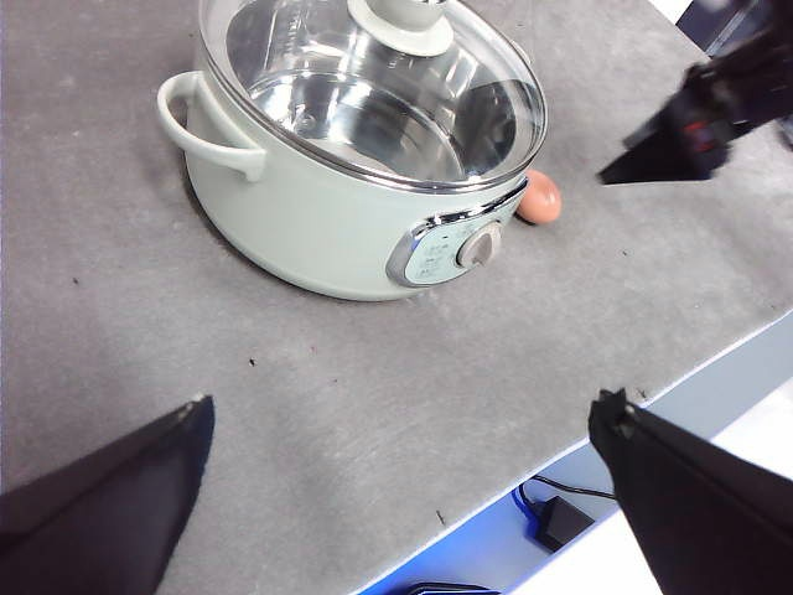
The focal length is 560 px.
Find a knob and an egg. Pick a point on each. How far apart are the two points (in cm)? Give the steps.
Knob: pixel (483, 244), depth ≈ 38.3 cm
Egg: pixel (540, 203), depth ≈ 54.2 cm
Gap across the image ≈ 9.4 cm
Depth gap = 54.2 − 38.3 = 15.9 cm
Total distance = √(gap across the image² + depth gap²) = √(9.4² + 15.9²) = 18.5 cm
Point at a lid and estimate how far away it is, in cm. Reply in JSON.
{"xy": [362, 130], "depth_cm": 49.9}
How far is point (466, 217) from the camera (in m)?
0.351
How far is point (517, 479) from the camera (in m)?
0.395
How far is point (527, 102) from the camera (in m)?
0.428
